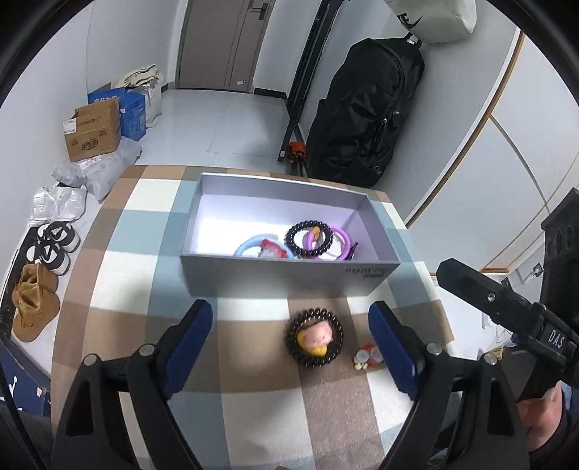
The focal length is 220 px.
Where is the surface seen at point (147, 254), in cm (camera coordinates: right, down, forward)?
(-14.1, 0.8, 18.8)

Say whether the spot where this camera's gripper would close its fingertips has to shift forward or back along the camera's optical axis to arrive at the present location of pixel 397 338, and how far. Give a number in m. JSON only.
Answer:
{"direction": "back", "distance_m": 0.056}

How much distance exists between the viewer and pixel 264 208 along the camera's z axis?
0.234 m

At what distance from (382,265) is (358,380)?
0.346 ft

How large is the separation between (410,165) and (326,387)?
0.478 m

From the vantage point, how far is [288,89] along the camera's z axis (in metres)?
1.959

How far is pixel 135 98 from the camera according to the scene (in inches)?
30.66

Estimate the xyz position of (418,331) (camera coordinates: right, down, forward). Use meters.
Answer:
(0.147, 0.097, 0.210)

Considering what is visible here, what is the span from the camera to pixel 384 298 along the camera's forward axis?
0.755ft

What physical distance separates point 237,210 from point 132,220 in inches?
4.91

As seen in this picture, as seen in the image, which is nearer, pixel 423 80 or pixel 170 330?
pixel 170 330

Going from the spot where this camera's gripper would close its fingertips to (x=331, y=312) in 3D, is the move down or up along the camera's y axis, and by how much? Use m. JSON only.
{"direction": "down", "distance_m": 0.023}

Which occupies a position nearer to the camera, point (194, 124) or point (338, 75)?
point (338, 75)

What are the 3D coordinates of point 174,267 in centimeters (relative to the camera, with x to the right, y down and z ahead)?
(-10.8, 2.0, 19.0)

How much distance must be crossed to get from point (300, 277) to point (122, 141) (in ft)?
3.745

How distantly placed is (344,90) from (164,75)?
2182 millimetres

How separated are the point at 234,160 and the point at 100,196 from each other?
0.684 m

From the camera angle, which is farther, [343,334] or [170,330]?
[343,334]

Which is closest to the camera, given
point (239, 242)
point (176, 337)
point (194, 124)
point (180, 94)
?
point (176, 337)

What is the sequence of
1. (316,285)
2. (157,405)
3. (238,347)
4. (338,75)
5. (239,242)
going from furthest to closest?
(338,75) → (239,242) → (316,285) → (238,347) → (157,405)

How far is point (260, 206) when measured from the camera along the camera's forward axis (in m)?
0.233

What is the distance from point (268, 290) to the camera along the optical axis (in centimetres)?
18.4

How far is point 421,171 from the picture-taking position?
401 millimetres

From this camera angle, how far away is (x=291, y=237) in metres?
0.242

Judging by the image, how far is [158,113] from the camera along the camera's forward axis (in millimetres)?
1148

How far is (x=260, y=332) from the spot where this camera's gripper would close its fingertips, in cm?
6.4

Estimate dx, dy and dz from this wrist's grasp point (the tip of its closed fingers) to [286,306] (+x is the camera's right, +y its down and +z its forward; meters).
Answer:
(-0.003, 0.019, 0.067)
